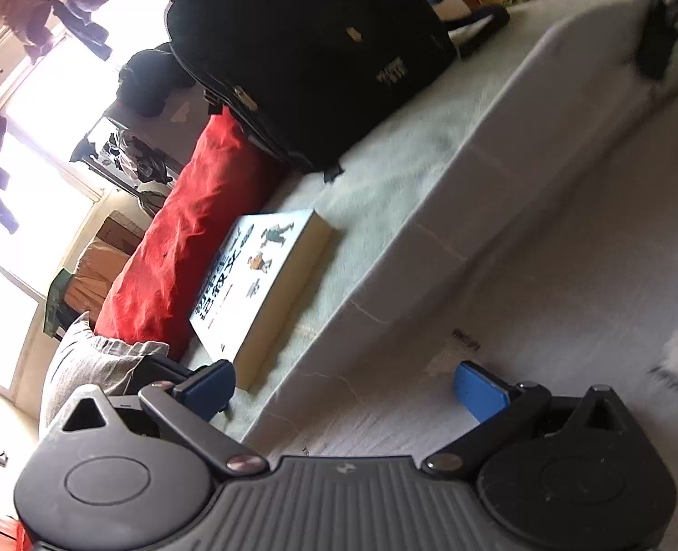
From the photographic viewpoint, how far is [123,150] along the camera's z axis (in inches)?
46.44

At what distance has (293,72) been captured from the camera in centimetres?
39.4

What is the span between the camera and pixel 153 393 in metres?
0.085

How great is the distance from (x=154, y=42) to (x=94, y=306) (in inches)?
74.00

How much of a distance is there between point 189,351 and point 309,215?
0.982 ft

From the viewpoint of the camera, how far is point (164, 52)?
1.176m

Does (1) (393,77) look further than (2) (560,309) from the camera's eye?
Yes

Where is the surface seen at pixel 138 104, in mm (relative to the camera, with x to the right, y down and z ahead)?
(-922, -790, 1222)

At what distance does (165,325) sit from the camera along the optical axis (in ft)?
1.634

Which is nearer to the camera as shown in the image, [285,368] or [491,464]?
[491,464]

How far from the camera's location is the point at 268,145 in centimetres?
47.1

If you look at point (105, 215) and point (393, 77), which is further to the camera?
point (105, 215)

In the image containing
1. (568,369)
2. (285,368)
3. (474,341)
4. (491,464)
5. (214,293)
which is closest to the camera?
(491,464)

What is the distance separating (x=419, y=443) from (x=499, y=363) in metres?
0.052

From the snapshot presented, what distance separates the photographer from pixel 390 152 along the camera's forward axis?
0.340m

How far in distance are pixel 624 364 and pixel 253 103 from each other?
1.581 feet

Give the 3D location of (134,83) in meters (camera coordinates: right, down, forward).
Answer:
(-0.940, -0.888, 1.169)

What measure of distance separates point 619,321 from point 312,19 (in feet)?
1.517

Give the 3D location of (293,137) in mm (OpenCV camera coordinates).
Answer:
(-64, -192, 444)

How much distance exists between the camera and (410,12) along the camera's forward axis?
1.179ft

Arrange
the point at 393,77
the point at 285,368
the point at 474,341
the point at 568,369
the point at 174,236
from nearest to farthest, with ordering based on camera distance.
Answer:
1. the point at 568,369
2. the point at 474,341
3. the point at 285,368
4. the point at 393,77
5. the point at 174,236

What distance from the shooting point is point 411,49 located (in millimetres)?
371

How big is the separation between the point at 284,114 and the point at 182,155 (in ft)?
4.016
